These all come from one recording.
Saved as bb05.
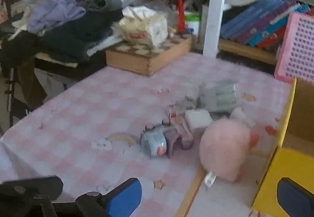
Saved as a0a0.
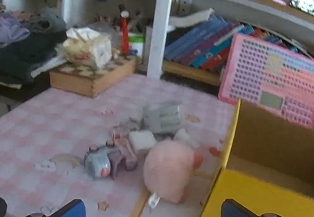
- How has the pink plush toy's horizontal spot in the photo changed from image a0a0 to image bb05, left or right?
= right
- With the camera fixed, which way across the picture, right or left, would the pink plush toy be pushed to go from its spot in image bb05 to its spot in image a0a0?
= left
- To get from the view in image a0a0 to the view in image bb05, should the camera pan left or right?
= left
